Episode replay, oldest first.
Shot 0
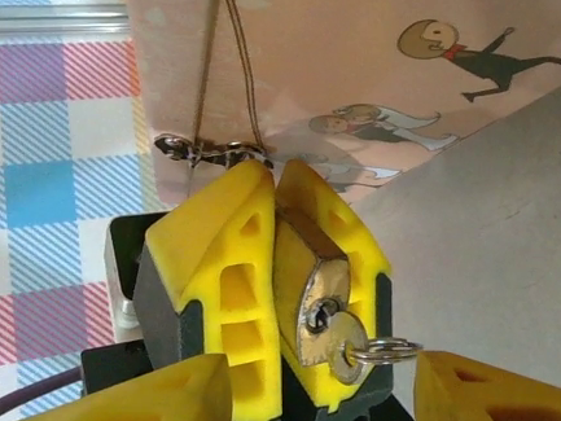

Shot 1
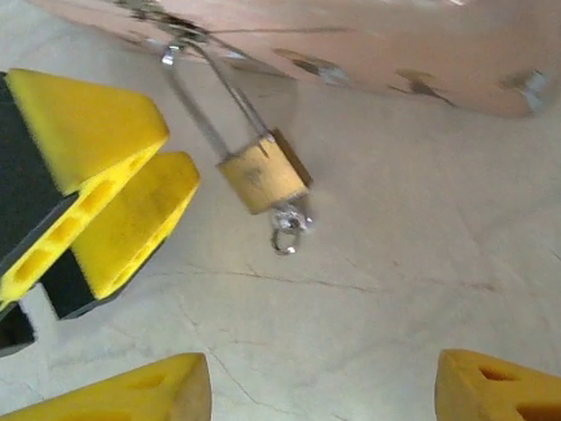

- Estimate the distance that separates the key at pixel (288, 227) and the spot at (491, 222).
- 8.2 cm
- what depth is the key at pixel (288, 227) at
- 21.4 cm
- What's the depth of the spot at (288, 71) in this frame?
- 21.0 cm
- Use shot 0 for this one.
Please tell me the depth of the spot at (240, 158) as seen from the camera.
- 16.7 cm
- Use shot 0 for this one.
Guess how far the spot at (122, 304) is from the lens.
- 19.5 cm
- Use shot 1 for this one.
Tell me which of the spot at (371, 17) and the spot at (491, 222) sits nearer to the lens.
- the spot at (371, 17)
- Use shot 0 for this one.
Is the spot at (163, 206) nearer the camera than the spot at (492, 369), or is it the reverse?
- the spot at (492, 369)
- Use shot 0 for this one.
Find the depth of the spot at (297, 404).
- 14.5 cm
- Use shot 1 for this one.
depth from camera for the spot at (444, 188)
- 18.0 cm
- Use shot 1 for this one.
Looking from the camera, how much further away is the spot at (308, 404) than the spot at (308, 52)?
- 3.0 cm
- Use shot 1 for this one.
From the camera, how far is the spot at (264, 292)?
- 21.6 cm
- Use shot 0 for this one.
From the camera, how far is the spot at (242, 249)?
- 12.1 cm
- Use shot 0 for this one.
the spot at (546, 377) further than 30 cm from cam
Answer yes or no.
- no
